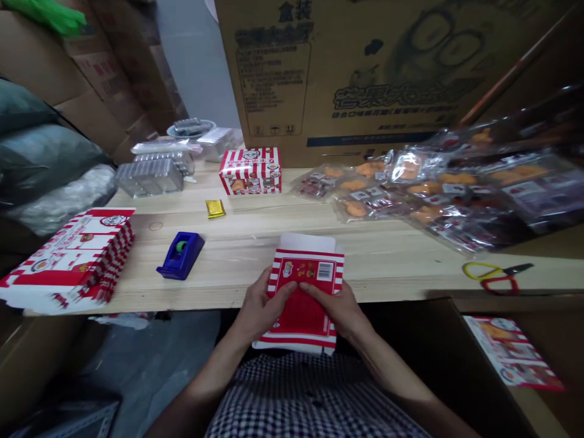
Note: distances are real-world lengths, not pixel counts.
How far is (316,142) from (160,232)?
2.248 ft

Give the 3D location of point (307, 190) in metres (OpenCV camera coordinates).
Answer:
(0.051, -0.137, 0.707)

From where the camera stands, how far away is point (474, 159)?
693 millimetres

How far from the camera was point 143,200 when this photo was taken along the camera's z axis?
0.650 meters

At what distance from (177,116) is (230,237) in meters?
1.696

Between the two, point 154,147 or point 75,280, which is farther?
point 154,147

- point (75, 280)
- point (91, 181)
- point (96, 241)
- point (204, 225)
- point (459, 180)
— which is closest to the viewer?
point (75, 280)

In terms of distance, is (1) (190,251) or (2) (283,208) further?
(2) (283,208)

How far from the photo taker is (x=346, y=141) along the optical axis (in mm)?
735

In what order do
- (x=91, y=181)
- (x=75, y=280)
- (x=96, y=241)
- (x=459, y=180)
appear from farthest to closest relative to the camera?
1. (x=91, y=181)
2. (x=459, y=180)
3. (x=96, y=241)
4. (x=75, y=280)

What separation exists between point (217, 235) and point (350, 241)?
0.390 m

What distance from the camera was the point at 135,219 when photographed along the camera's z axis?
580 millimetres

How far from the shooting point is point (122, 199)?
2.102 ft

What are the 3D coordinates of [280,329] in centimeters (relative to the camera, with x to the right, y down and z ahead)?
(-2.1, 24.4, 32.1)

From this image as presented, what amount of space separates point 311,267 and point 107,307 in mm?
495

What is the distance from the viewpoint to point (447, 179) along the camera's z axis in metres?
0.652

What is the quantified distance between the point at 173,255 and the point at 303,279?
0.330 m

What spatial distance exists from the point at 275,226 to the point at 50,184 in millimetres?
883

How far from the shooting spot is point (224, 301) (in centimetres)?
42.5

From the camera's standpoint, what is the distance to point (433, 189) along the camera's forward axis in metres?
0.657

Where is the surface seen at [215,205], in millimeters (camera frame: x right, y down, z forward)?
(-264, -60, 626)

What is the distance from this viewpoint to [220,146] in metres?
0.814
